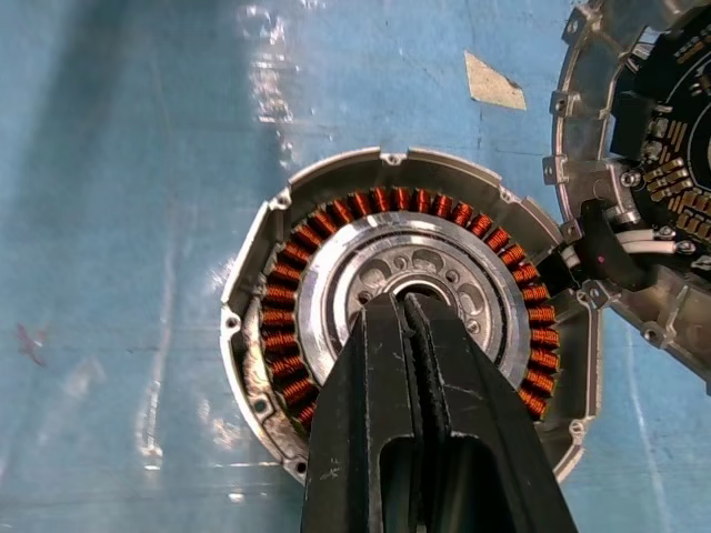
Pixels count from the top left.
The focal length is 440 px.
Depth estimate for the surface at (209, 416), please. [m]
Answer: 0.120 m
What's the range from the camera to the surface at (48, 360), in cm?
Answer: 11.8 cm
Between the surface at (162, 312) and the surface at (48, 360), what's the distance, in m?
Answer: 0.031 m
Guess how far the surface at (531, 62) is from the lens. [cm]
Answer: 20.0 cm
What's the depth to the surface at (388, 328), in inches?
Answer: 3.1 in
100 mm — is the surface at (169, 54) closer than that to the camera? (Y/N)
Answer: N
